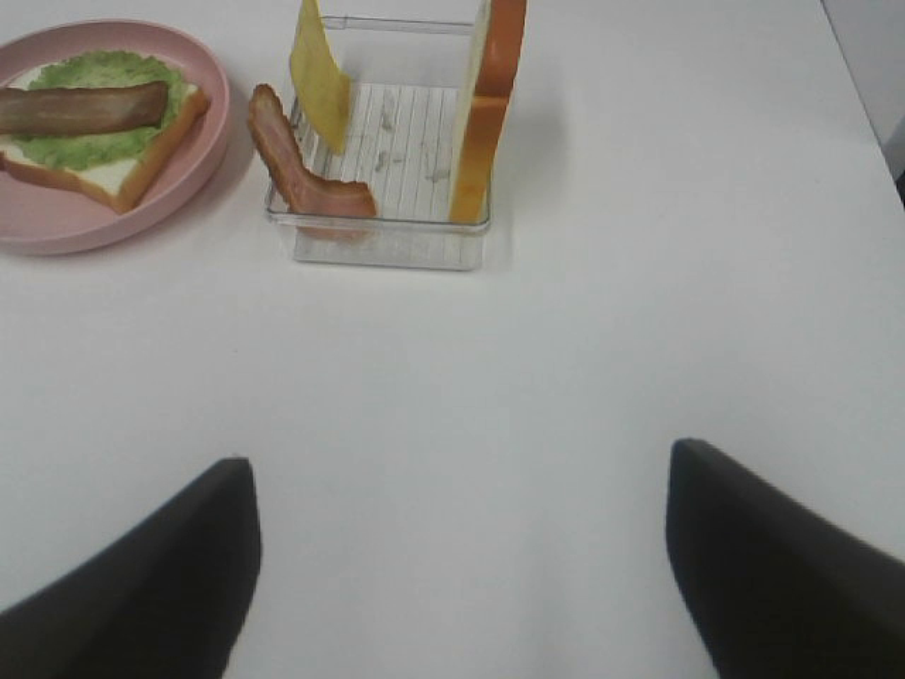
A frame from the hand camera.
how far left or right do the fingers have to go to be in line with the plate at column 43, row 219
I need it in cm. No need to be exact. 26 cm to the left.
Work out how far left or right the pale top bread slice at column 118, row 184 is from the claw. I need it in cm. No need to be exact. 20 cm to the left.
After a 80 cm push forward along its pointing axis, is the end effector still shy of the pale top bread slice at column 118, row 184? No.
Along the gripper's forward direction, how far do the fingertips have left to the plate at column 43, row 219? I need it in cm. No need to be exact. 35 cm.
